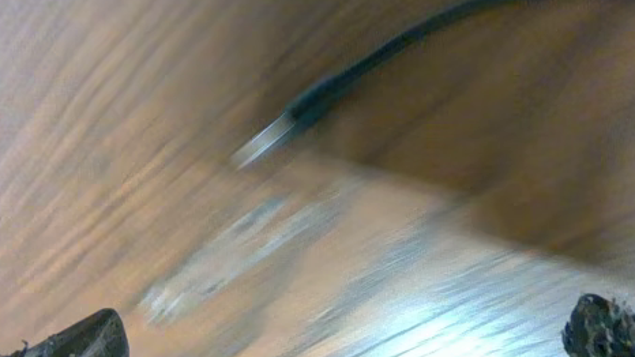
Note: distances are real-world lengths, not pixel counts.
Q: Tell me how far it is between the point at (429, 260) and the point at (112, 23).
A: 135 mm
Q: Estimate depth: the point at (429, 260).
A: 128 mm
Q: Find the depth of the point at (349, 51).
A: 129 mm
Q: I'd like the distance from the camera to the point at (176, 147).
A: 155 mm
Q: Please verify whether the lens is less than 50 mm from the point at (529, 179). Answer yes or no.
A: No
Q: What's the depth to the point at (112, 23)?
A: 159 mm
